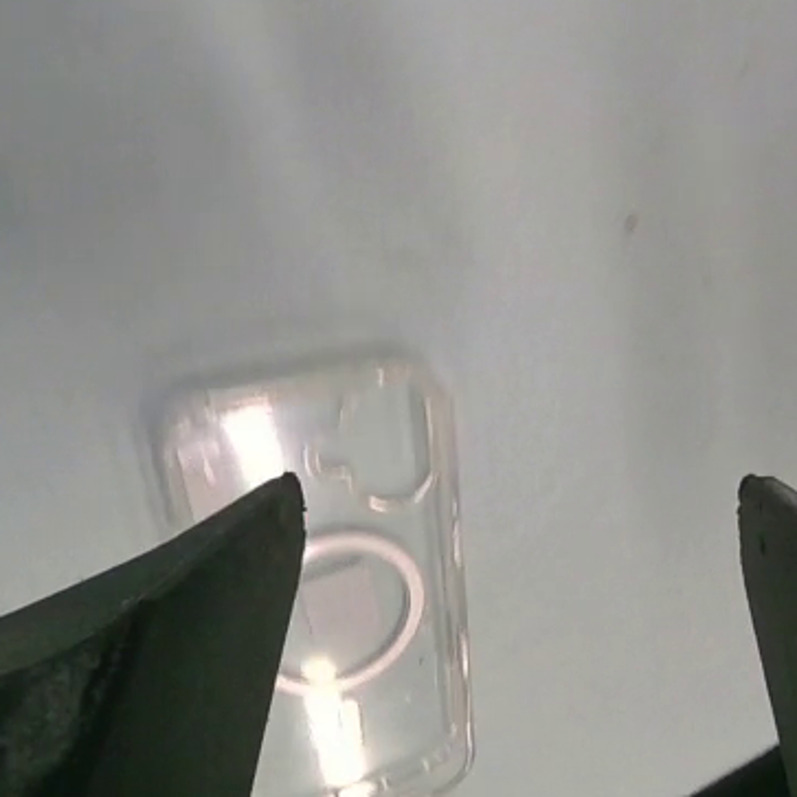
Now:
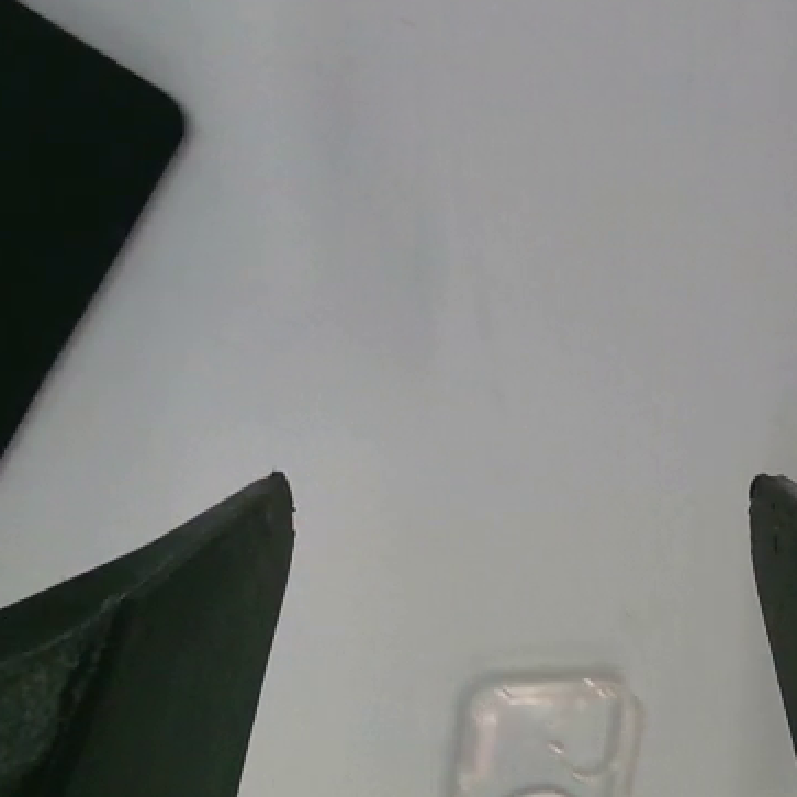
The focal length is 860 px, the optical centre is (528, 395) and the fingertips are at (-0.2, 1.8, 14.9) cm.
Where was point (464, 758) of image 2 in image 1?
[179, 516]
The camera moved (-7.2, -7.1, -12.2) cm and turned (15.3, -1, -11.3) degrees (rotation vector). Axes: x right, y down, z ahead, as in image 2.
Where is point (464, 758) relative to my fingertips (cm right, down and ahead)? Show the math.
In image 1: (179, 516)
Lens distortion: small
Corrected for the turn = (179, 516) rotated by (-15.3, 1, 11.3) degrees = (133, 685)
Shift in x = 133 - 464 = -331 px
Pixels from centre = 133 - 528 = -395 px
Depth = (focal length * move right - pixels from centre * move ahead) / shift = (860 * (-7.2) - (-395) * (-12.2)) / (-331) = (-6192 - 4819) / (-331) = -11011 / (-331) = 33.3 cm
Right of the camera = (x - centre x) * depth / focal length = (464 - 528) * 33.3 / 860 = -2.5 cm
Down from the camera = (y - centre y) * depth / focal length = (758 - 395) * 33.3 / 860 = 14.1 cm
Offset = (right, down, depth) - fingertips = (-2.5, 14.1, 33.3) - (-0.2, 1.8, 14.9) = (-2.3, 12.3, 18.4) cm
Between the fingers? no
